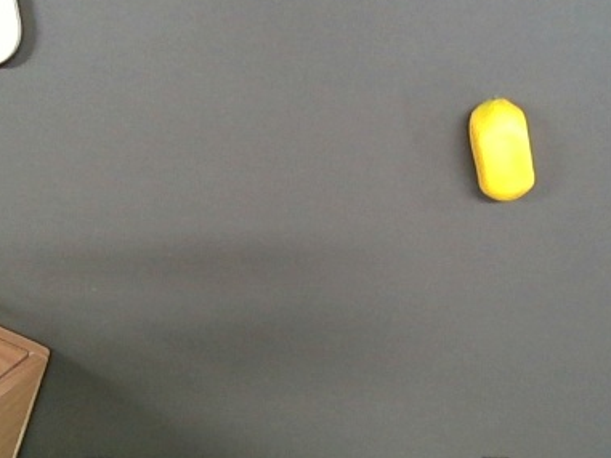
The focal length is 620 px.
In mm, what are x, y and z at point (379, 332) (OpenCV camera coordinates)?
(69, 97, 571)

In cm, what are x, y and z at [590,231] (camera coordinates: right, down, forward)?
(24.6, 0.2, 52.2)

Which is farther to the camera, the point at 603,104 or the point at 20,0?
the point at 20,0

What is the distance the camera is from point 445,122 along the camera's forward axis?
514 mm

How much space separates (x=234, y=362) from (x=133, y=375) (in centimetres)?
10.5

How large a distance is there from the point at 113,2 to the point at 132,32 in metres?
0.028

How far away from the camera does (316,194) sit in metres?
0.544

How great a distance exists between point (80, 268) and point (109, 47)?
20.5 cm

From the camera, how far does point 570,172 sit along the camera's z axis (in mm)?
511

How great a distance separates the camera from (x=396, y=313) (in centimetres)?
56.4

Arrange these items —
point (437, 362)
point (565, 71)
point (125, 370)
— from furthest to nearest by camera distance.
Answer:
point (125, 370), point (437, 362), point (565, 71)

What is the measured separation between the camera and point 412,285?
555 millimetres

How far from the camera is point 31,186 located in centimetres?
57.6

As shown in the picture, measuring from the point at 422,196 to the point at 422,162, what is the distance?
0.029 meters

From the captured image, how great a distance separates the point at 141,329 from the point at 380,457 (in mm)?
269

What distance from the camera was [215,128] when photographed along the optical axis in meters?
0.540

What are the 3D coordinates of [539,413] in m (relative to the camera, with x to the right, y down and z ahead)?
(0.224, 0.177, 0.574)

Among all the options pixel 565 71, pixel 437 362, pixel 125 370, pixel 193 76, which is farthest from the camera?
pixel 125 370

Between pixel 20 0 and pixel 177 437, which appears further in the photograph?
pixel 177 437

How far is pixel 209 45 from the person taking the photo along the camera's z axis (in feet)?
1.712

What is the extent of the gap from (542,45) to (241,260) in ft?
1.026

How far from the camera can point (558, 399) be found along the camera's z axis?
0.567m
